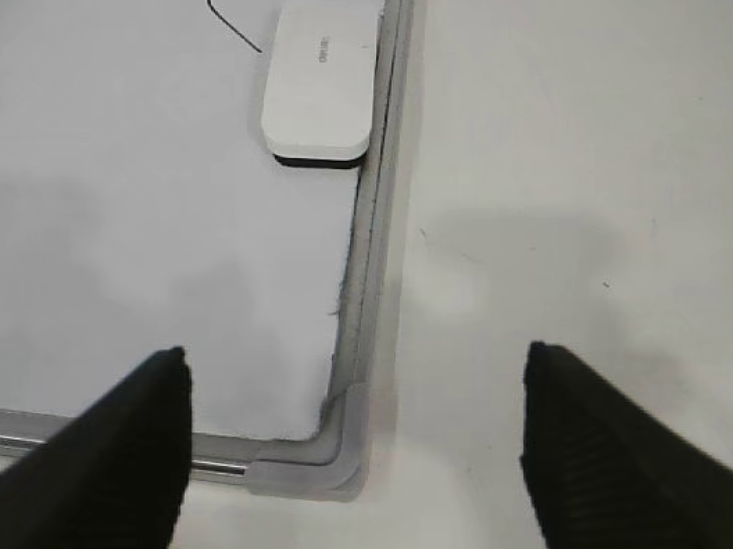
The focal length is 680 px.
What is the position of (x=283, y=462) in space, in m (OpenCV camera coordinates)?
(-0.035, 0.080, 0.293)

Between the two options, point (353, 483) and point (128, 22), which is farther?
point (128, 22)

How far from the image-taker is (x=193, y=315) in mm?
336

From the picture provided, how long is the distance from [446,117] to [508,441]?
0.206 meters

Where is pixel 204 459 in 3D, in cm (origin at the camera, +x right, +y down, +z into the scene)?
(-6.9, 7.9, 29.6)

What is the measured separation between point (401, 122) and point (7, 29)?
10.55 inches

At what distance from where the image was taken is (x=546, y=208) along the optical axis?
39.0 centimetres

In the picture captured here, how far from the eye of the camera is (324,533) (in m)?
0.295

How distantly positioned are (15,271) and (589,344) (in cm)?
29.2

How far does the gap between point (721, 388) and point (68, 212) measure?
0.345m

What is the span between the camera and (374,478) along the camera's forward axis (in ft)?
1.009

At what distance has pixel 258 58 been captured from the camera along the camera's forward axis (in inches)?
17.20

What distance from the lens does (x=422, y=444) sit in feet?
1.038

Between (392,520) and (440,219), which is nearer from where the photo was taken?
(392,520)

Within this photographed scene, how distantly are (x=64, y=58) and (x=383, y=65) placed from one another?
0.669ft

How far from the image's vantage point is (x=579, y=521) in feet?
0.324

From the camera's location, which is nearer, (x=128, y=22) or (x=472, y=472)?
(x=472, y=472)

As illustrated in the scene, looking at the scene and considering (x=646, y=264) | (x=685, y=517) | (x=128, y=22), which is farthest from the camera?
(x=128, y=22)

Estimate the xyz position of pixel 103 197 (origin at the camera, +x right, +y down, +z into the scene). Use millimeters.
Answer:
(-145, -42, 374)

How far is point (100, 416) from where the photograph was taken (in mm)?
93

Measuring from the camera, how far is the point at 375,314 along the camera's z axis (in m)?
0.346

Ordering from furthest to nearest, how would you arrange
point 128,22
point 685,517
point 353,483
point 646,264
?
point 128,22, point 646,264, point 353,483, point 685,517

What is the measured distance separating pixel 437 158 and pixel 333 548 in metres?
0.225
